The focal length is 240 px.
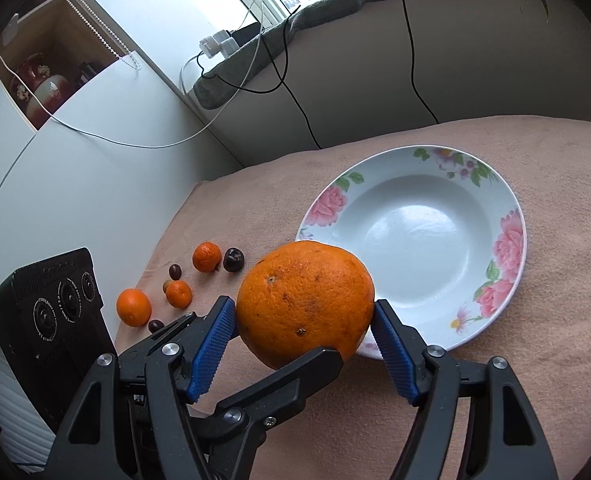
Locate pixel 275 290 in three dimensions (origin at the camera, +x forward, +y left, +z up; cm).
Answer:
(10.2, 0.9, -2.2)

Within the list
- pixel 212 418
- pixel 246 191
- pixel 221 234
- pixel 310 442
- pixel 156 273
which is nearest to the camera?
pixel 212 418

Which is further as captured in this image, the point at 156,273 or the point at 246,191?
the point at 156,273

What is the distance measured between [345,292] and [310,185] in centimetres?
21.1

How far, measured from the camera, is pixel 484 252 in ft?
0.410

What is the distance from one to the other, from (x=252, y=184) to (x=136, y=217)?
26.1cm

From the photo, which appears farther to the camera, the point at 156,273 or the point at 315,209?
the point at 156,273

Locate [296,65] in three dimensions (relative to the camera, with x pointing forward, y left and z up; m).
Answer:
(0.340, 0.000, 0.300)

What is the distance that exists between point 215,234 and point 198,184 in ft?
0.774

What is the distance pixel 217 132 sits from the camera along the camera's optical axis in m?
0.553

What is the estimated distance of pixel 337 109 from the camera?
391 millimetres

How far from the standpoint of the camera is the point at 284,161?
1.182 ft

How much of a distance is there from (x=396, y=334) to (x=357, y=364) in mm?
78

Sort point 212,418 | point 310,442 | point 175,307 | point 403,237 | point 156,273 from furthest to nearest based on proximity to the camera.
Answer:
point 156,273, point 175,307, point 403,237, point 310,442, point 212,418

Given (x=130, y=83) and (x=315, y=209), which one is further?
(x=130, y=83)

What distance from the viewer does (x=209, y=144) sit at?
0.560m

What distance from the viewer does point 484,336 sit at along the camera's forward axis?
10.7 cm

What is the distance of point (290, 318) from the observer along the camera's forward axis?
0.311 ft

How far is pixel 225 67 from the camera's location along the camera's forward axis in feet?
1.245

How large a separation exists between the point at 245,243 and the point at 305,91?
297 mm

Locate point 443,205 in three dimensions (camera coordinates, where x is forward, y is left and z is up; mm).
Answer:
(168, -119, 27)

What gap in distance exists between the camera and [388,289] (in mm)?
165

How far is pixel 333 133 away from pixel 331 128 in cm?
1.2
